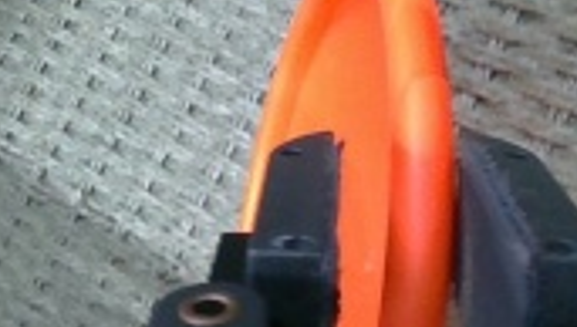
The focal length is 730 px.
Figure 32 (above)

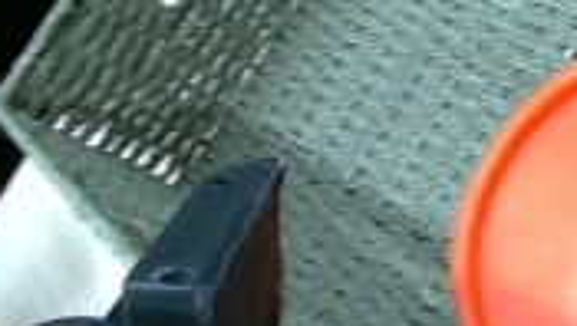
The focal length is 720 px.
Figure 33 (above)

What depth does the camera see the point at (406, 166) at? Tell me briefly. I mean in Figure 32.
Around 9.5 centimetres.
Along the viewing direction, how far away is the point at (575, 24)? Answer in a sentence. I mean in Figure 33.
It's about 28.3 centimetres away.
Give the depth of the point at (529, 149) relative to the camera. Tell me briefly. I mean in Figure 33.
Depth: 25.3 centimetres.
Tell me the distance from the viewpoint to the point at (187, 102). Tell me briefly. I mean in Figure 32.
Roughly 27.1 centimetres.
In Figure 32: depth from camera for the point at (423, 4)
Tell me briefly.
11.9 centimetres from the camera.
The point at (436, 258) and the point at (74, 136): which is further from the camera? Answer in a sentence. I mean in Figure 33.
The point at (74, 136) is more distant.
